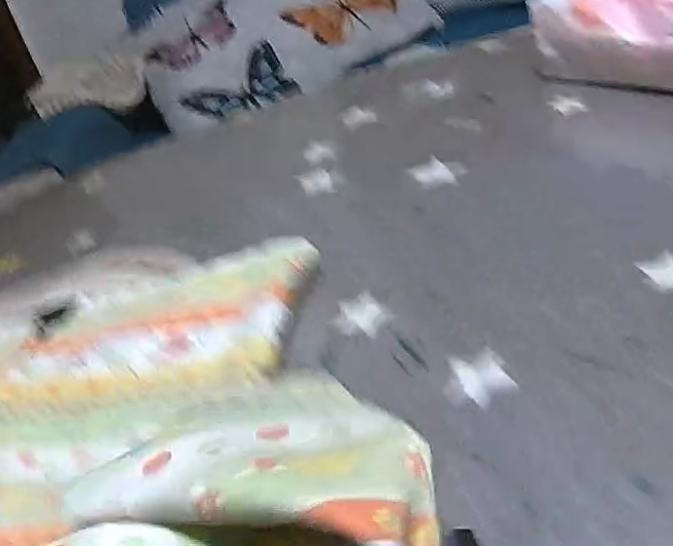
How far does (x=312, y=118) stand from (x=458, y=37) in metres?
1.175

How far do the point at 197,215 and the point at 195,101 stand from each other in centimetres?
113.0

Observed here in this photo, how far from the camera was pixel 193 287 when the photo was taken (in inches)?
14.42

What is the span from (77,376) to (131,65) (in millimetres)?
1412

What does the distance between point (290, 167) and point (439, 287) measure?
18.7 cm

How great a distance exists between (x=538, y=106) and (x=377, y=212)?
0.438 feet

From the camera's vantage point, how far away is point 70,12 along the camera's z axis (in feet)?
6.361

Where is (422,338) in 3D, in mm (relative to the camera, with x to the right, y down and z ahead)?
(33, 25, 281)

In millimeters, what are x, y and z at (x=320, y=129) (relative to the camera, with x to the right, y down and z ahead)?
(-12, -101, 503)

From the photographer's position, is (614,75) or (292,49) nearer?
(614,75)

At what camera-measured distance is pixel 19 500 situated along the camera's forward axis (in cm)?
28.2

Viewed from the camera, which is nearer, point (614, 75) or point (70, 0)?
point (614, 75)

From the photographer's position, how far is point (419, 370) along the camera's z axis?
0.875ft

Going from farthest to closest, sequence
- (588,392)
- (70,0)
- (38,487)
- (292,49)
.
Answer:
(70,0) > (292,49) > (38,487) > (588,392)

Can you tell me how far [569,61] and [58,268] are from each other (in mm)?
358

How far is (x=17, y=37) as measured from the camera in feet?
6.466

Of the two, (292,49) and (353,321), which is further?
(292,49)

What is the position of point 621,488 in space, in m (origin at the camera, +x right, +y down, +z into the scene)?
(0.083, 0.062, 0.194)

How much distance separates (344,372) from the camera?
279 millimetres

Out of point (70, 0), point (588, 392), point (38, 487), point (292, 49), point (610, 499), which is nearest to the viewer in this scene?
point (610, 499)

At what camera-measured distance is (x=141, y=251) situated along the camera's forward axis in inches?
17.27

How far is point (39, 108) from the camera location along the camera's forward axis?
151.2 centimetres

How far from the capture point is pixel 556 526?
192 mm
